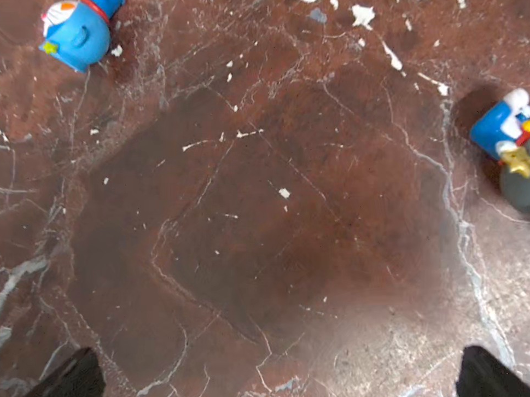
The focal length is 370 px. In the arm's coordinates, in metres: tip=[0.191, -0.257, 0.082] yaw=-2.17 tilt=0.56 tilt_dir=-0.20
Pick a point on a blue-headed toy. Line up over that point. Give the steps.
Blue-headed toy: pixel (75, 18)
Where the gripper would land: (314, 286)
Error right in the picture: about -0.107 m
Error up in the picture: about 0.116 m
Picture right, in the arm's axes = (cos(yaw), sin(yaw)) = (cos(-2.17), sin(-2.17)) = (-0.564, -0.826)
Picture up, in the arm's axes = (-sin(yaw), cos(yaw)) = (0.826, -0.564)
Move = error right * picture right + error up * picture up = -0.107 * (-0.564, -0.826) + 0.116 * (0.826, -0.564) = (0.156, 0.023) m
Goal = tip + move = (0.191, -0.257) + (0.156, 0.023) = (0.347, -0.234) m
Length of the move = sqrt(0.156^2 + 0.023^2) = 0.158 m
Lined up before moving (within 0.02 m)? 0.158 >= 0.02, so no
